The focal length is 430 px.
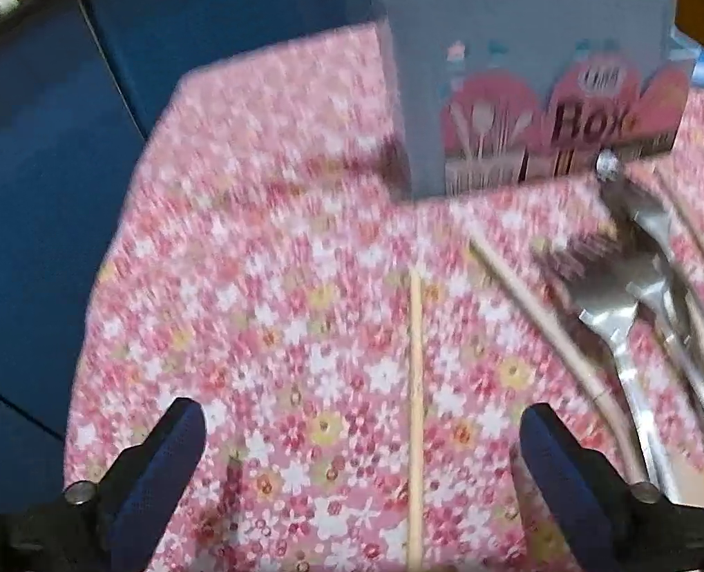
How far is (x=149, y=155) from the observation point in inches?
12.53

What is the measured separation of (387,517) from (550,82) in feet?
0.635

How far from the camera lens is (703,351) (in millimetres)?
123

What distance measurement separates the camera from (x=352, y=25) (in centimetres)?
97.3

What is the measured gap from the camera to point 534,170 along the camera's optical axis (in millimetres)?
209

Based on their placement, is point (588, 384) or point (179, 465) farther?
point (588, 384)

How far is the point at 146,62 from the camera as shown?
481 mm

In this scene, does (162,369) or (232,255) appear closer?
(162,369)

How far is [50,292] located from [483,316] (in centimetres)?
49.4

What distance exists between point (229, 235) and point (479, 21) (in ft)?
0.549

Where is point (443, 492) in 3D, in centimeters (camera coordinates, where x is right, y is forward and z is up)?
(2.9, 12.2, -6.6)

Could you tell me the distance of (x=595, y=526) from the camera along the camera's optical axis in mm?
61

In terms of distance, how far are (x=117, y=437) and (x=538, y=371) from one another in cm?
17.6

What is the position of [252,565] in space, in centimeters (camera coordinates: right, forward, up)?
(-3.4, 11.7, -9.3)

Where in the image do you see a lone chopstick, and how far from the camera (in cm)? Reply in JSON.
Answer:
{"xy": [416, 416], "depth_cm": 13.9}

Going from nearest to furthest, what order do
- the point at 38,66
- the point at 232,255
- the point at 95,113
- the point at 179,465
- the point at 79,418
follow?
the point at 179,465
the point at 79,418
the point at 232,255
the point at 38,66
the point at 95,113

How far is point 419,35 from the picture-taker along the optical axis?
0.153 m

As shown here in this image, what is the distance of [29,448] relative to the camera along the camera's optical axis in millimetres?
396
